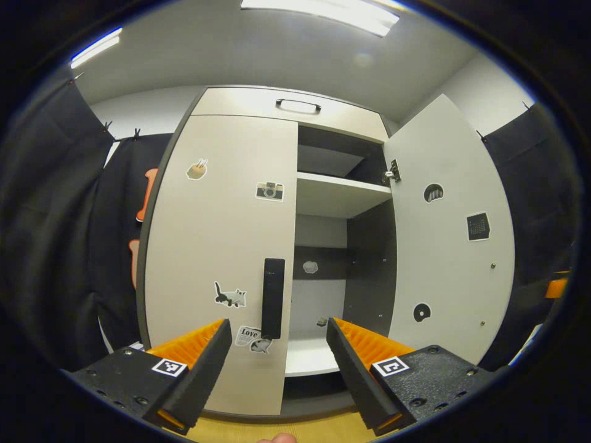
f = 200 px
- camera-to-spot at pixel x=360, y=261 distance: 564 millimetres
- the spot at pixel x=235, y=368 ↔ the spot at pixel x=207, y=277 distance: 206 millimetres
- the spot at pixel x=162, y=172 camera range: 303 millimetres
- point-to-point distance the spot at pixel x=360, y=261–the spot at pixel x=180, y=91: 2478 millimetres
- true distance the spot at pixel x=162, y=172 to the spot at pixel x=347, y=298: 656 millimetres
